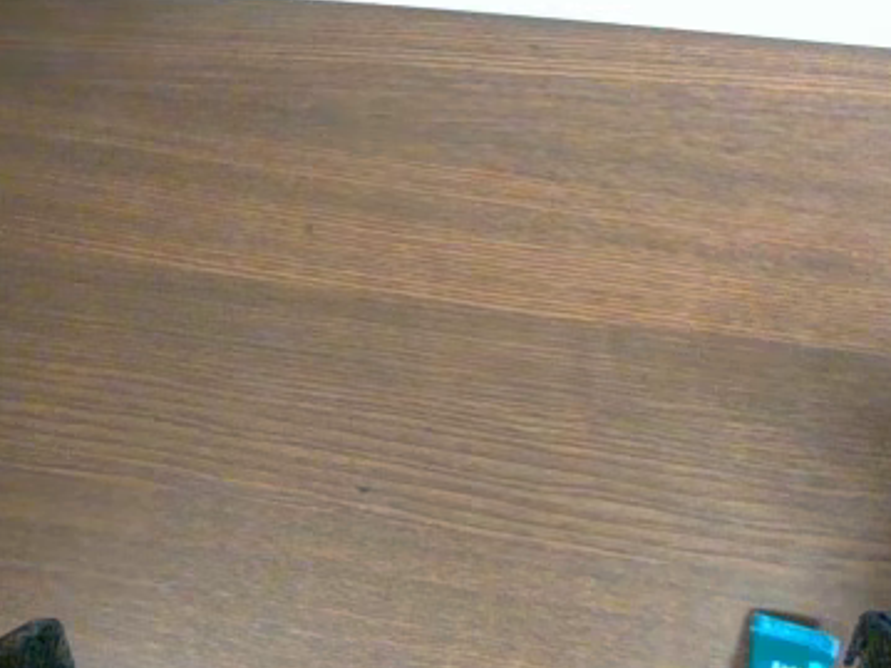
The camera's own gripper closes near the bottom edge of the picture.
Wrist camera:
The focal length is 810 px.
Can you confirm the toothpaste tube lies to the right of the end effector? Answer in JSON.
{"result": true}
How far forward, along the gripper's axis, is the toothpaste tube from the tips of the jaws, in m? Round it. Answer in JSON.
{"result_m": 0.18}
